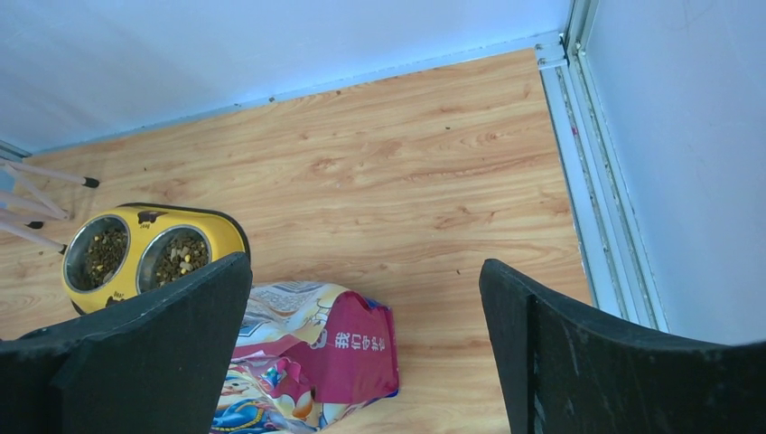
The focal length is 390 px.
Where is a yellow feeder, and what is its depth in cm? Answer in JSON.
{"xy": [153, 223], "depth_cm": 64.7}
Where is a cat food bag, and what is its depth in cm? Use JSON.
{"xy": [312, 368], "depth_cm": 32.8}
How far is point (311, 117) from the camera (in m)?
0.693
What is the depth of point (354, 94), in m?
0.685
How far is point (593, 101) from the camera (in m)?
0.592
